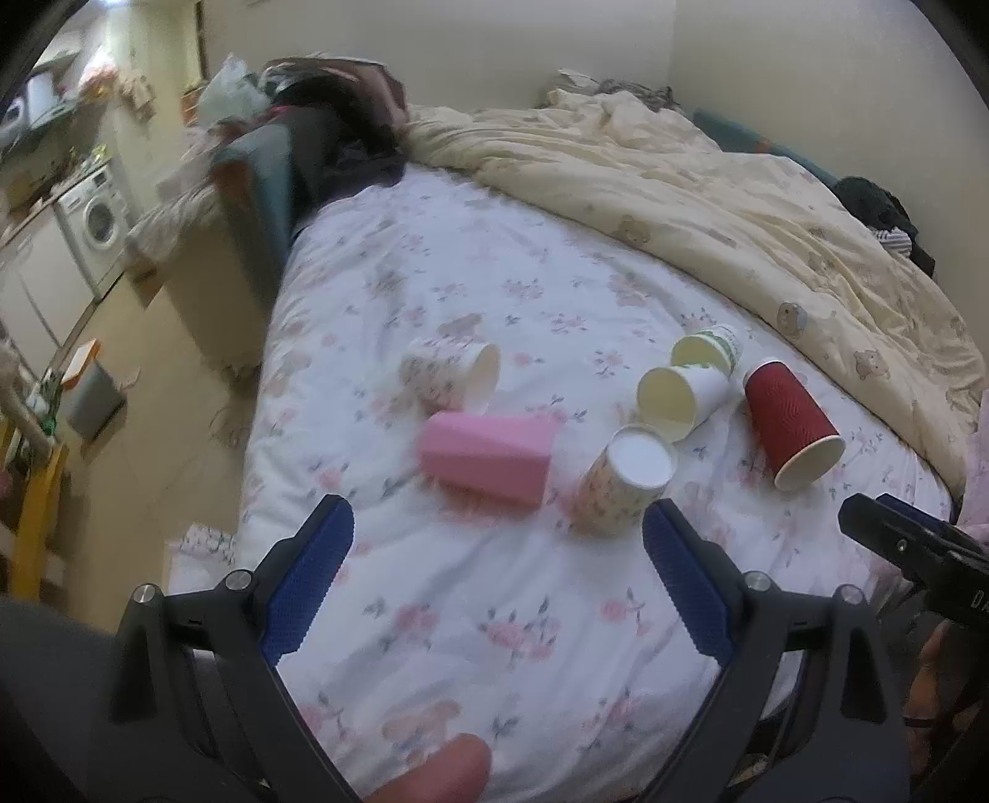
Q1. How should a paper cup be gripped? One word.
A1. Gently

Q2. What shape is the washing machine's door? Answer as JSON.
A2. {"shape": "round"}

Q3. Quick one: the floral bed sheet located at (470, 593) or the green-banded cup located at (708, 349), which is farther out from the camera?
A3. the green-banded cup

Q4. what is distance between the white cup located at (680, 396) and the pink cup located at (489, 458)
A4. 0.177 m

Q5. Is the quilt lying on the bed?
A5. Yes, it's on the bed.

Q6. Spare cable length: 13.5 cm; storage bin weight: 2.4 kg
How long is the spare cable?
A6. 13.5 cm long

